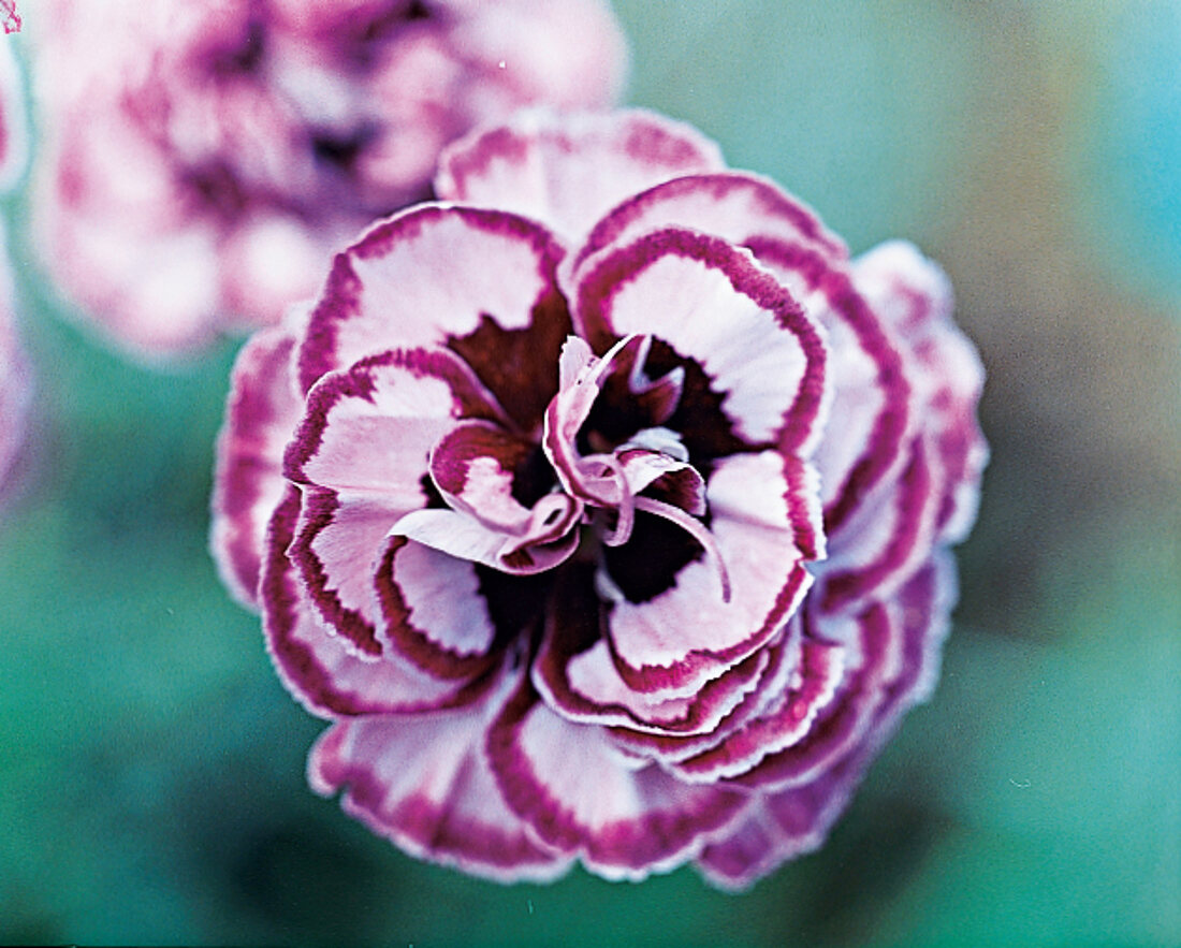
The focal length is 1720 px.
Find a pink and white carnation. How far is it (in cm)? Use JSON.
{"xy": [602, 507], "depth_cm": 9.9}
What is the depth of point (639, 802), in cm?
10.9
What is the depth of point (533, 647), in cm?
10.8
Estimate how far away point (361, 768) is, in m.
0.111
